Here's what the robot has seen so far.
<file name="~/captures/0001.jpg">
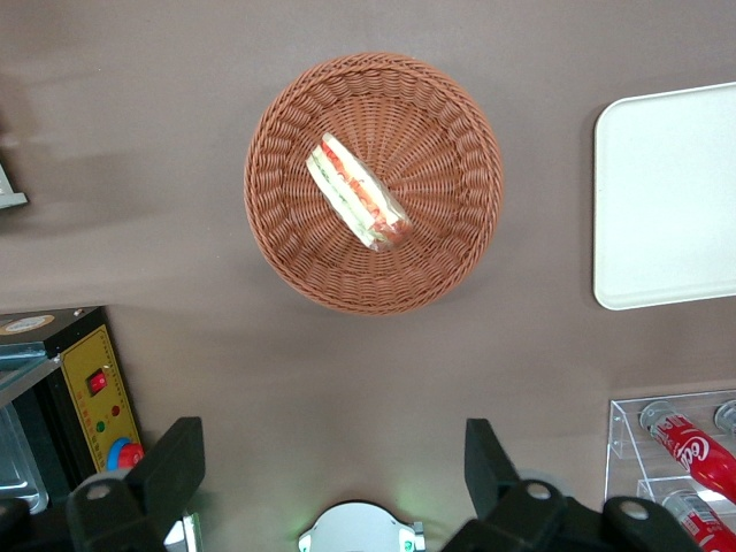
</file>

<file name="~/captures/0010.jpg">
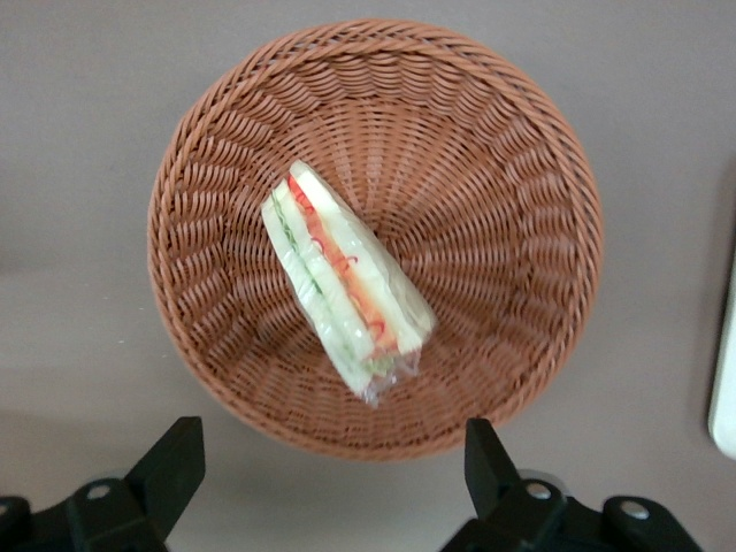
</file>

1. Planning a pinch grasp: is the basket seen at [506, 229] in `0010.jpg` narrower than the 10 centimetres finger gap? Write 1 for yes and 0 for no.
0
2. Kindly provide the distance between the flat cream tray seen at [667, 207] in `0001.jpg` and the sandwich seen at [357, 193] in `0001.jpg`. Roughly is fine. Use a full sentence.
As the crow flies, the flat cream tray seen at [667, 207] in `0001.jpg` to the sandwich seen at [357, 193] in `0001.jpg` is 40 centimetres.
